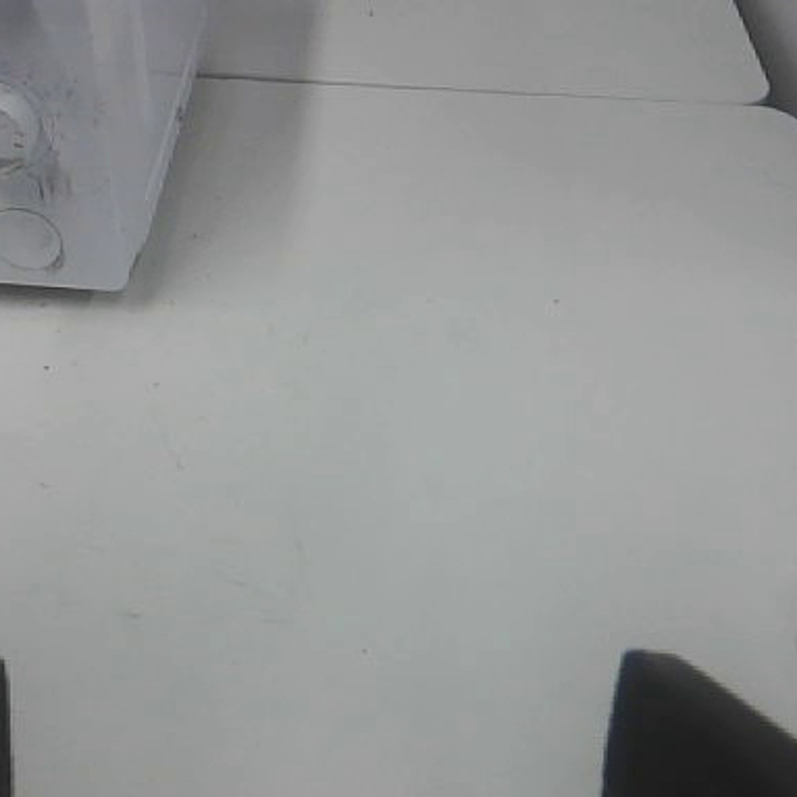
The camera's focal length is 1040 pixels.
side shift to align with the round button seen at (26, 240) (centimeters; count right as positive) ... -12.9
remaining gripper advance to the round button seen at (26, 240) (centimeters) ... 41.3
